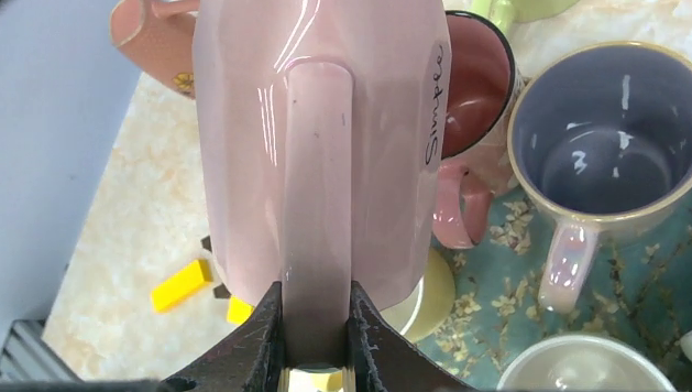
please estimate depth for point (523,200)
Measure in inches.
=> It's 13.6 inches away.
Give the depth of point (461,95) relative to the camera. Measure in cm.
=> That's 34.6 centimeters.
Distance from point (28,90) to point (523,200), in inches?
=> Around 21.5 inches.
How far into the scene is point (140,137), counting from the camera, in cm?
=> Looks like 56.4 centimeters.
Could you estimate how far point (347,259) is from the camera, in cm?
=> 11.7 centimeters from the camera.
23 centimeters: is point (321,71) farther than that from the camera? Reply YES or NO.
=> NO
